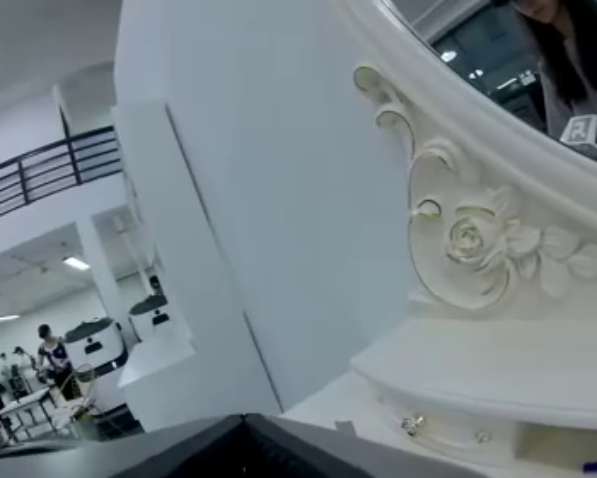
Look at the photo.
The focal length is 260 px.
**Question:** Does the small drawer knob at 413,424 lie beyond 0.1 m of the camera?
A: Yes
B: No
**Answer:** A

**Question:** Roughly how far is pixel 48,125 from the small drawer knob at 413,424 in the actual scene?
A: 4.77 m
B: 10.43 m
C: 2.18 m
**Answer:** A

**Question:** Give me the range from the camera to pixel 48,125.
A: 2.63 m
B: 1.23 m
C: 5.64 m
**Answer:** A

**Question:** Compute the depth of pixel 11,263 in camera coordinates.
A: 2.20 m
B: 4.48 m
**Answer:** A

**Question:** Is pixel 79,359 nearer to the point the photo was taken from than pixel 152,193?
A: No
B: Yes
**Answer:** A

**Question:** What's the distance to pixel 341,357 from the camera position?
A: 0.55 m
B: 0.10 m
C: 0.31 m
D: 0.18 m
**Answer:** A

